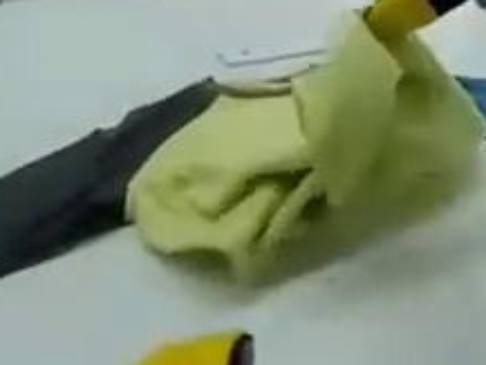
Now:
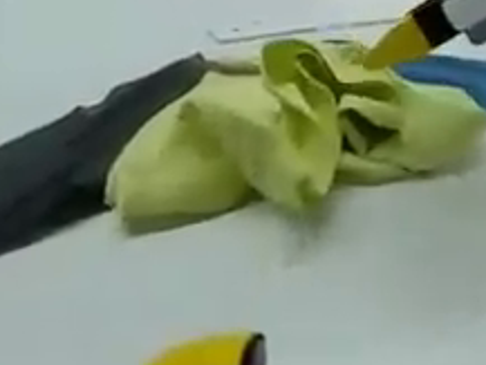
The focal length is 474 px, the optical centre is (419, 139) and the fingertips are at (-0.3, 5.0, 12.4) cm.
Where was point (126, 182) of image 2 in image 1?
[144, 200]
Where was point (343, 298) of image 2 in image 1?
[347, 309]
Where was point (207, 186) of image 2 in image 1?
[221, 203]
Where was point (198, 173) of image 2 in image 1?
[213, 191]
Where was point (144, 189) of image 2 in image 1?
[162, 206]
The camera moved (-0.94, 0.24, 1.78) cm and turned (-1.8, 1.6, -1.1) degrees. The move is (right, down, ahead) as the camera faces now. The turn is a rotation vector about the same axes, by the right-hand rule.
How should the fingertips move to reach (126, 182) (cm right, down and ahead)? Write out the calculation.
Same point in image 1: (144, 200)
Lens distortion: too large to triangulate
Depth ≈ 26.7 cm
Right of the camera ≈ -19.3 cm
Down from the camera ≈ 2.8 cm
From the fingertips = (right, down, depth) - fingertips = (-19.3, 2.8, 26.7) - (-0.3, 5.0, 12.4) = (-19.0, -2.2, 14.3) cm
Would the fingertips close on that exact spot? no
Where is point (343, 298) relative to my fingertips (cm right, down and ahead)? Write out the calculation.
Same point in image 1: (347, 309)
Lens distortion: noticeable, but triangulation still works here
Without the rotation = (347, 309) rotated by (1.8, -1.6, 1.1) degrees = (331, 292)
Disparity in x = 331 - 343 = -12 px
Pixels from centre = 331 - 419 = -88 px
Depth = (focal length × move right - pixels from centre × move ahead) / disparity = (474 × (-0.94) - (-88) × 1.78) / (-12) = (-445.56 - (-156.64)) / (-12) = -288.92 / (-12) = 24.1 cm
Right of the camera ≈ -4.1 cm
Down from the camera ≈ 8.5 cm
From the fingertips = (right, down, depth) - fingertips = (-4.1, 8.5, 24.1) - (-0.3, 5.0, 12.4) = (-3.8, 3.5, 11.7) cm
Would the fingertips close on that exact spot? no
